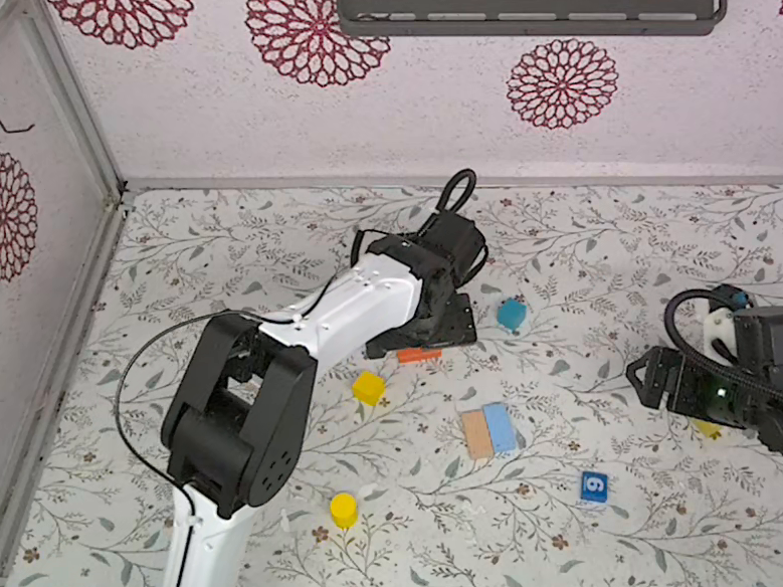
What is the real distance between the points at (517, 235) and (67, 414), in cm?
68.3
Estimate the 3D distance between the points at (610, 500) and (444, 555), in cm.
21.0
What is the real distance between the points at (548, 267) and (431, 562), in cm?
46.9
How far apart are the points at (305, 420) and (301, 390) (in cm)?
4.1
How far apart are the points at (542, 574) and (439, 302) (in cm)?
34.6
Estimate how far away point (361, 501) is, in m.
0.901
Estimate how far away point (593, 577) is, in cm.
84.3
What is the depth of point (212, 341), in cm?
56.7
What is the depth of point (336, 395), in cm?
99.3
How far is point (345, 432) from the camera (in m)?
0.962
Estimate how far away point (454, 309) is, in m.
0.908
